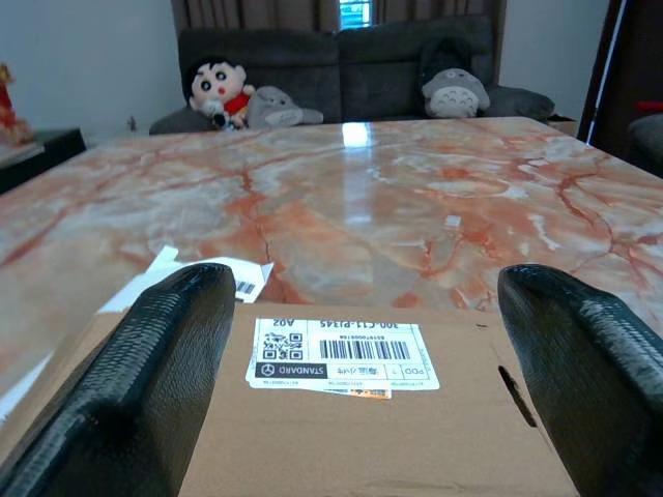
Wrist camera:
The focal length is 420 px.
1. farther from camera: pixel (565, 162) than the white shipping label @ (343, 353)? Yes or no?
yes
